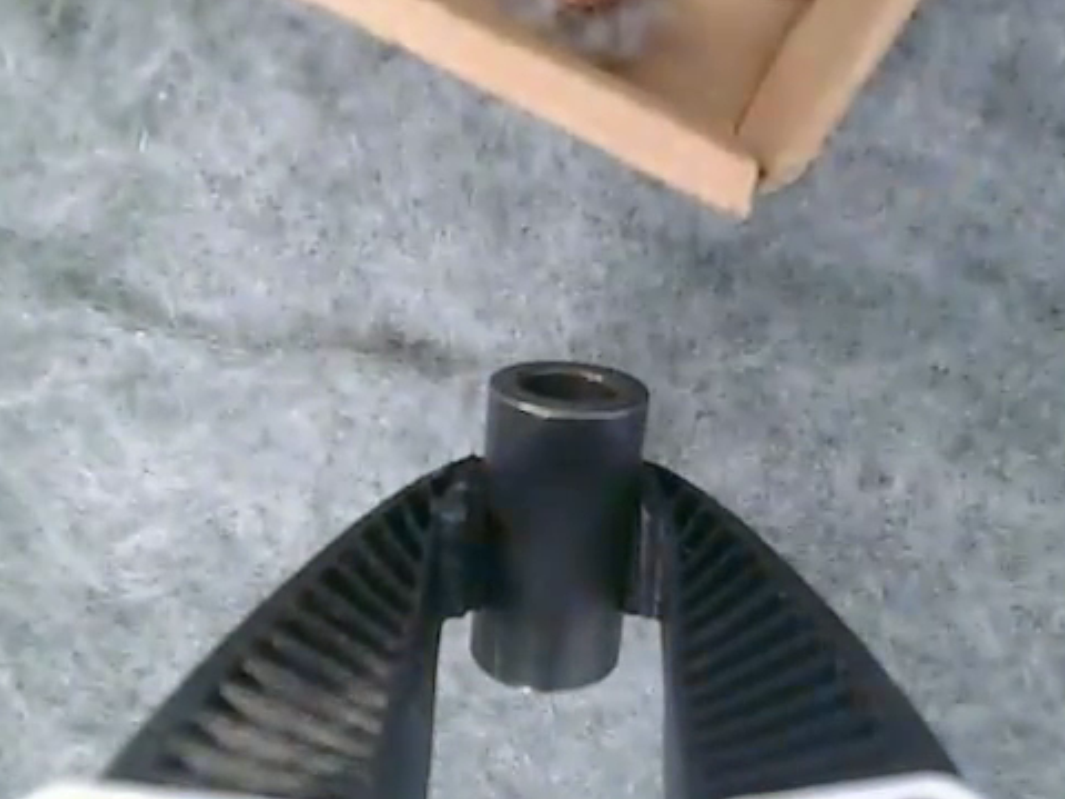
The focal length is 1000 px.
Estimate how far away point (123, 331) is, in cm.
15.4
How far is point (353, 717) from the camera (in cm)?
8.7
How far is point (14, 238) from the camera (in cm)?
15.3
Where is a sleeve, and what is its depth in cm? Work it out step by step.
Position in the image: (564, 429)
Edge pixels: (560, 362), (560, 689)
Apparent size = 689 - 362 = 327 px
Real size ≈ 4.0 cm
Distance from the camera = focal length * real size / apparent size = 1000 * 4.0 / 327 = 12.2 cm
